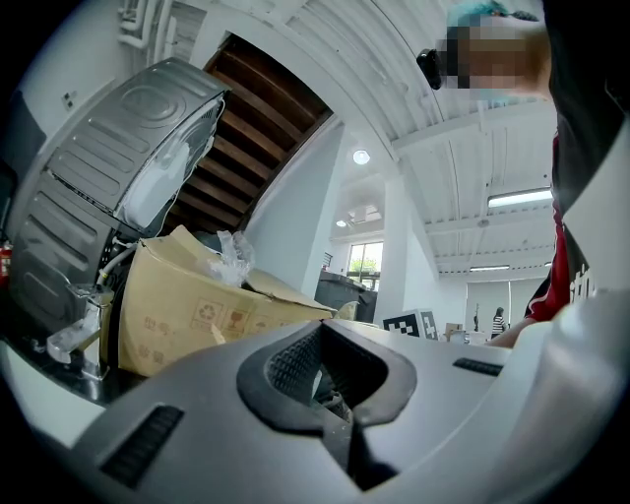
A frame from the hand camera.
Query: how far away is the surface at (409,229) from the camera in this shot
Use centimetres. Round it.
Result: approx. 132cm
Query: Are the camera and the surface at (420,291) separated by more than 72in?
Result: yes
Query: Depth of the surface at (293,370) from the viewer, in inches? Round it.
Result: approx. 3in
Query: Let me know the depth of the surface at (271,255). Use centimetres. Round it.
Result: approx. 106cm
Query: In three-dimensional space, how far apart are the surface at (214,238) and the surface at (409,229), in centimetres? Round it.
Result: approx. 173cm
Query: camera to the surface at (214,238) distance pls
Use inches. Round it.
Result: approx. 40in
